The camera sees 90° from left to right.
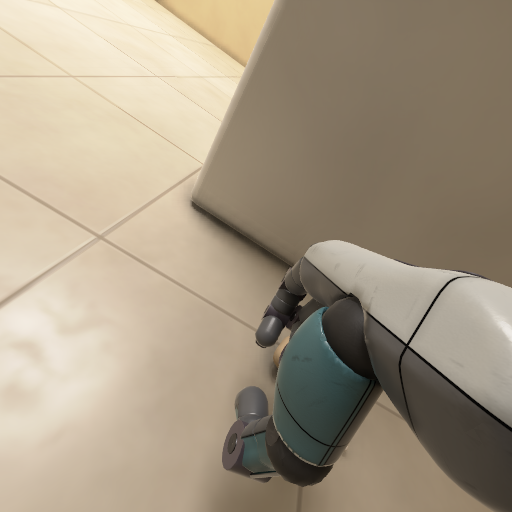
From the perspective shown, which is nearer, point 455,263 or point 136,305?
point 136,305

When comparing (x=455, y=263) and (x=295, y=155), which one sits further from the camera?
(x=455, y=263)

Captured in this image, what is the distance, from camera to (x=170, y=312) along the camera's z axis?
0.28 m

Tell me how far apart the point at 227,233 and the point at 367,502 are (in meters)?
0.36

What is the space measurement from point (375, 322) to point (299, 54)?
308 millimetres

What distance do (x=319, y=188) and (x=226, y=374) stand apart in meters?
0.26

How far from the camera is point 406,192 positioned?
1.071 feet

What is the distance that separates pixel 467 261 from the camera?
35.7cm

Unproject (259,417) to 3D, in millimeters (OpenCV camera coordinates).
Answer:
(2, 93, 147)

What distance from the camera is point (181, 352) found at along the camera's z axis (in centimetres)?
25.5

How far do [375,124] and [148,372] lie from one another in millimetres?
353

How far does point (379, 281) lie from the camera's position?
0.09 meters

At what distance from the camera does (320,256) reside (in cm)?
13.4

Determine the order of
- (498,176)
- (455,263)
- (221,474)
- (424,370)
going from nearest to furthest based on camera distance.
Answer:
(424,370), (221,474), (498,176), (455,263)

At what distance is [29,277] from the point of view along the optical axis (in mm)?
230

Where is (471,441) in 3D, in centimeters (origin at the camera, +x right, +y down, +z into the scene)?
(4.6, 3.9, 5.4)

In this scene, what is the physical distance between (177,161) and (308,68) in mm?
295

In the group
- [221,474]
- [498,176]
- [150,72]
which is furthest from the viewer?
[150,72]

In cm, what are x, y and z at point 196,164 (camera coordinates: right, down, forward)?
(-12.1, -18.6, 51.7)

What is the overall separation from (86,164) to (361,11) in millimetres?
375

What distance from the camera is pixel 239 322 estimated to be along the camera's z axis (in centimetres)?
31.5

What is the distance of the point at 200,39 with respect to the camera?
1509 millimetres

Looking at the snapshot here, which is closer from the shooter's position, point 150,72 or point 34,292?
point 34,292
